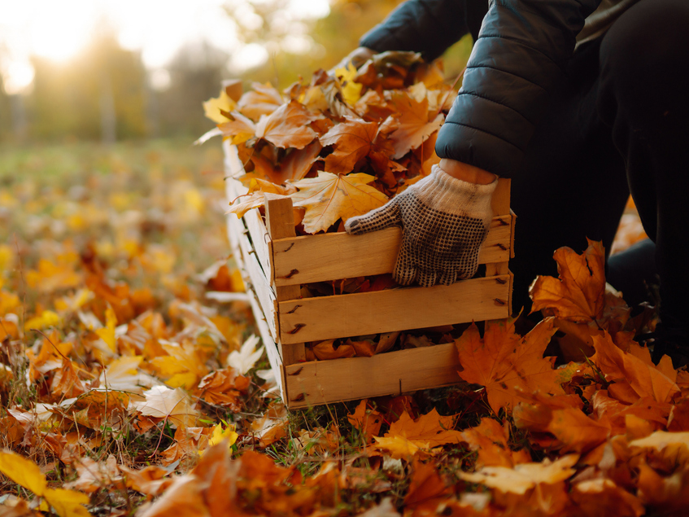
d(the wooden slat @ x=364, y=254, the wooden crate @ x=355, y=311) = 0.076m.
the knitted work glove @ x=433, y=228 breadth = 0.126m.
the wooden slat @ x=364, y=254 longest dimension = 0.285m.
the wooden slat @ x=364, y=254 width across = 0.047m.
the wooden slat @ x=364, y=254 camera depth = 0.802m.
